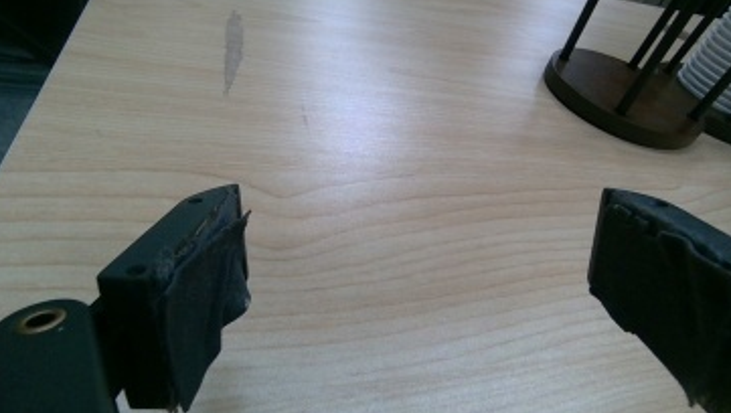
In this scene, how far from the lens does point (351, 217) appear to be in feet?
0.548

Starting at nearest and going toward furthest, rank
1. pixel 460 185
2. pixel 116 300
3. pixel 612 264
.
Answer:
pixel 116 300
pixel 612 264
pixel 460 185

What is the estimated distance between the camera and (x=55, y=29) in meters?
1.125

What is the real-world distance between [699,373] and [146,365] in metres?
0.088

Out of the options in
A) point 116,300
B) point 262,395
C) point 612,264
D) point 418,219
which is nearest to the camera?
point 116,300

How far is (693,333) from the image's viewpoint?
0.236 ft

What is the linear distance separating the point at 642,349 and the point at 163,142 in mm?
194

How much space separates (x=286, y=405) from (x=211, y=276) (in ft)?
0.176

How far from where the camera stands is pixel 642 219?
3.26 inches

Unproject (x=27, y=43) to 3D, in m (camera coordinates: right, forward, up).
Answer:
(-0.857, 1.122, 0.414)

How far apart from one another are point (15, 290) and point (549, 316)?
0.541 ft

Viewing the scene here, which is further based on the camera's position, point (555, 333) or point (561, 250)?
point (561, 250)

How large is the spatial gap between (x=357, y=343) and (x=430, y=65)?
198mm

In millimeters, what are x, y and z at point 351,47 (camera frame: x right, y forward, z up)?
(-9, 268, 97)

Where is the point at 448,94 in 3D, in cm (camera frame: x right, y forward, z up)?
(4.8, 25.4, 6.5)

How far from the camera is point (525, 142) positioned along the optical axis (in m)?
0.235

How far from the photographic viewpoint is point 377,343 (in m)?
0.133

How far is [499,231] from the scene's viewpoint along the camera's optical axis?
7.09 inches

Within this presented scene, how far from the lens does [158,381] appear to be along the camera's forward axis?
6.7 cm

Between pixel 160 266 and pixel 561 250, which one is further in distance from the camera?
pixel 561 250

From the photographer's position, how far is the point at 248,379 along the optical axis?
0.117m

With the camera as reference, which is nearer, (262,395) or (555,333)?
(262,395)

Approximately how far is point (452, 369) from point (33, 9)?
1.389 metres
